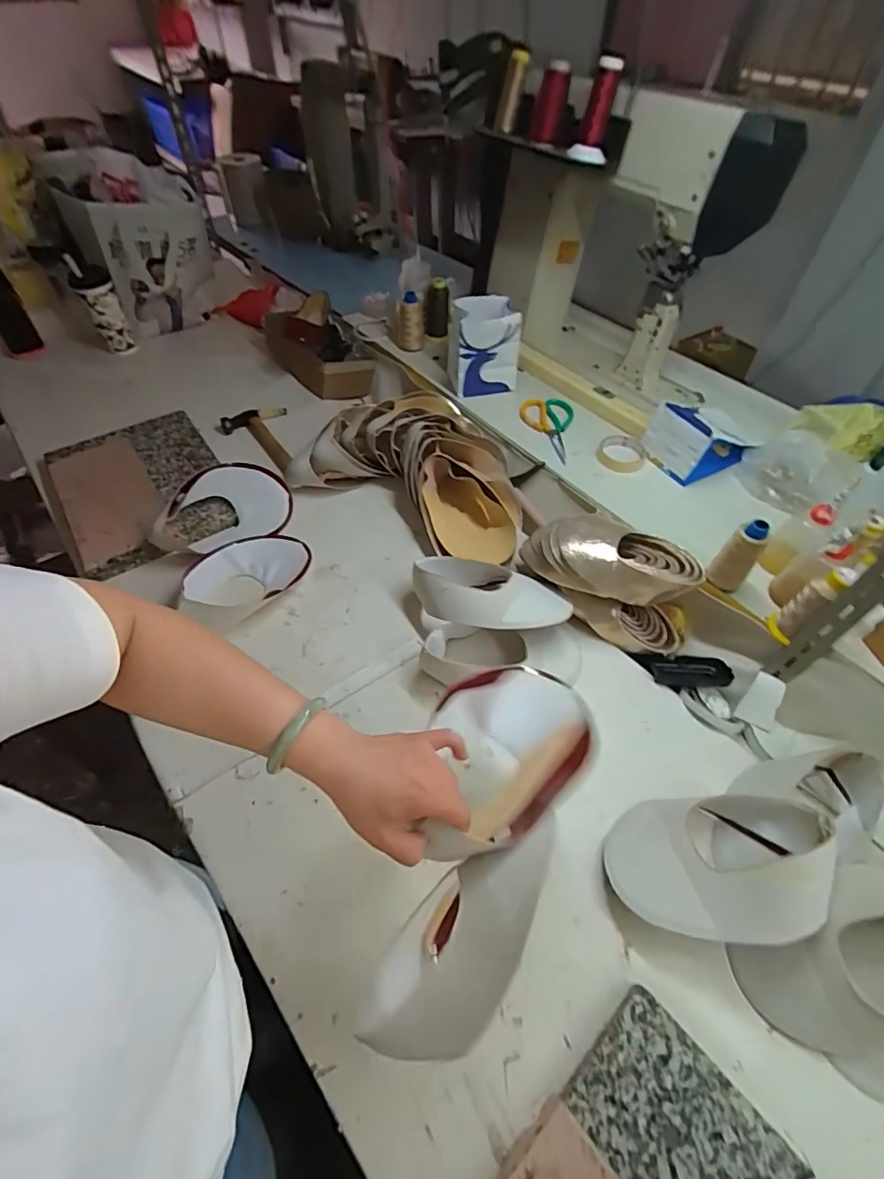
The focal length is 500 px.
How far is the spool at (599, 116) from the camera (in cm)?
80.6
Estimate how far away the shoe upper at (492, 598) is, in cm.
76.6
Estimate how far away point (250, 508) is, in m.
0.842
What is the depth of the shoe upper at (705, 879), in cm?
54.4
